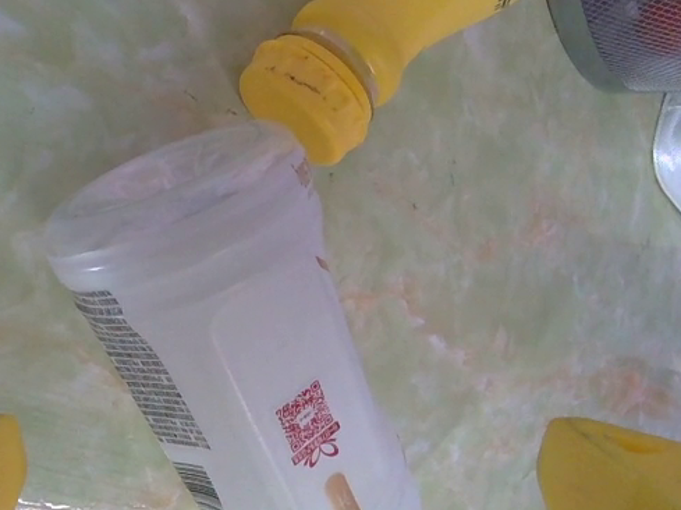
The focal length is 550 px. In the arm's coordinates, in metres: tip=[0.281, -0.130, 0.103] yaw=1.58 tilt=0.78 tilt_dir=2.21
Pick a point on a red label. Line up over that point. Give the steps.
Red label: pixel (309, 427)
Where the gripper would land: (201, 369)
Offset right in the image ≈ 0.030 m
Offset up in the image ≈ -0.020 m
Image right, in the arm's axes = (cos(yaw), sin(yaw)) = (cos(1.58), sin(1.58)) = (-0.009, 1.000)
Image up, in the arm's axes = (-sin(yaw), cos(yaw)) = (-1.000, -0.009)
Move = offset right · image right + offset up · image up = 0.030 · (-0.009, 1.000) + (-0.020) · (-1.000, -0.009) = (0.020, 0.030) m
Target = tip + move = (0.281, -0.130) + (0.020, 0.030) = (0.301, -0.100) m
Distance to move = √(0.020² + 0.030²) = 0.036 m
Lined up before moving (within 0.02 m)? 0.036 ≥ 0.02, so no
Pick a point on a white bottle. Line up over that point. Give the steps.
White bottle: pixel (185, 252)
Where the gripper would land: (201, 369)
Offset right in the image ≈ -0.004 m
Offset up in the image ≈ 0.025 m
Image right, in the arm's axes = (cos(yaw), sin(yaw)) = (cos(1.58), sin(1.58)) = (-0.009, 1.000)
Image up, in the arm's axes = (-sin(yaw), cos(yaw)) = (-1.000, -0.009)
Move = offset right · image right + offset up · image up = -0.004 · (-0.009, 1.000) + 0.025 · (-1.000, -0.009) = (-0.025, -0.004) m
Target = tip + move = (0.281, -0.130) + (-0.025, -0.004) = (0.256, -0.134) m
Distance to move = √((-0.025)² + (-0.004)²) = 0.025 m
Lined up before moving (within 0.02 m)? 0.025 ≥ 0.02, so no
